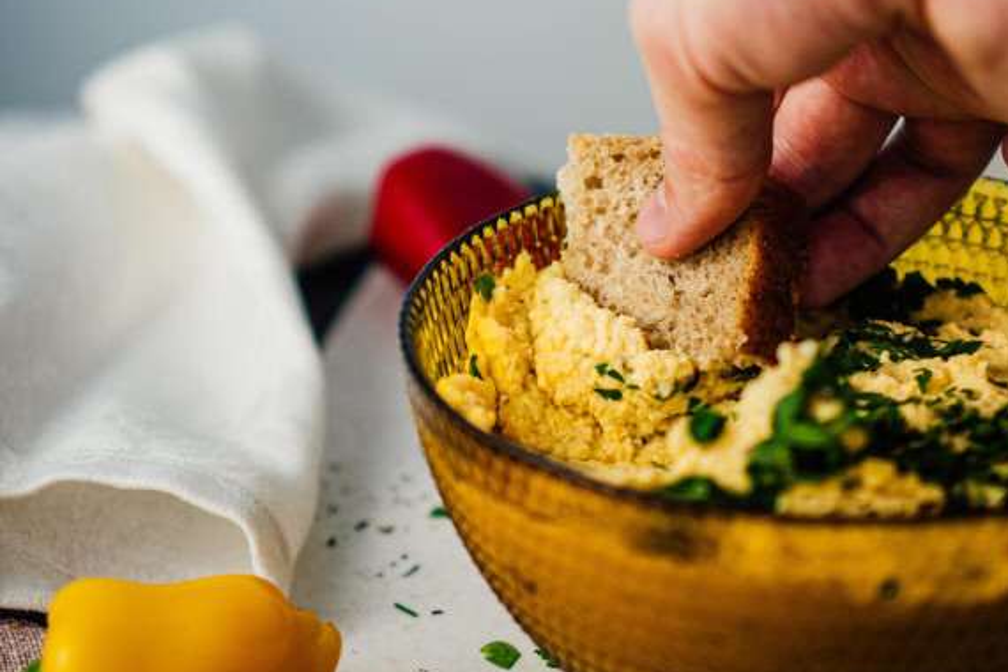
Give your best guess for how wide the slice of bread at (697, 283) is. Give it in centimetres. 4.1 cm
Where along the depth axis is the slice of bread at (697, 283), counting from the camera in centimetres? 38.3 cm
